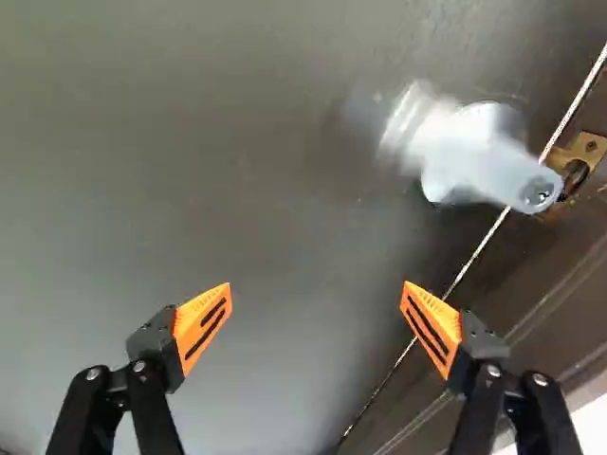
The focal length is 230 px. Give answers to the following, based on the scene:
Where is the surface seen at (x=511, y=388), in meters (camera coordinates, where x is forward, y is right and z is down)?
(0.099, 0.092, 0.069)

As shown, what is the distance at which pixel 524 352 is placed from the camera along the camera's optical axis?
0.575 ft

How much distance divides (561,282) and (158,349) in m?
0.253

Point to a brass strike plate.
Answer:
[584, 149]

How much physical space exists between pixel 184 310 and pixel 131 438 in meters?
0.411

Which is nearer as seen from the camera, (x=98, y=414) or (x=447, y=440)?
(x=98, y=414)

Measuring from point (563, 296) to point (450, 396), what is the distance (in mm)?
161

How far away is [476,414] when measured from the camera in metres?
0.085

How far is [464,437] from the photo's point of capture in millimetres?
78

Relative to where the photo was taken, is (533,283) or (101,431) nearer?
(101,431)

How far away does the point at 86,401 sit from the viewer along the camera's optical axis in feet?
0.287

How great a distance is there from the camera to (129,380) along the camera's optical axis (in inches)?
3.82

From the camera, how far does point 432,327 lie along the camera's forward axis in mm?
136

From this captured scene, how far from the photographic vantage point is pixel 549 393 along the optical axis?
0.090m

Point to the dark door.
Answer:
(255, 191)

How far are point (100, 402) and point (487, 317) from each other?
0.906 feet

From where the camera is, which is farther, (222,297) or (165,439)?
(222,297)

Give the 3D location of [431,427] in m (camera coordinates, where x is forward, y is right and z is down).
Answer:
(0.263, 0.144, 0.228)

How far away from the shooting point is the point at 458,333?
0.118 meters
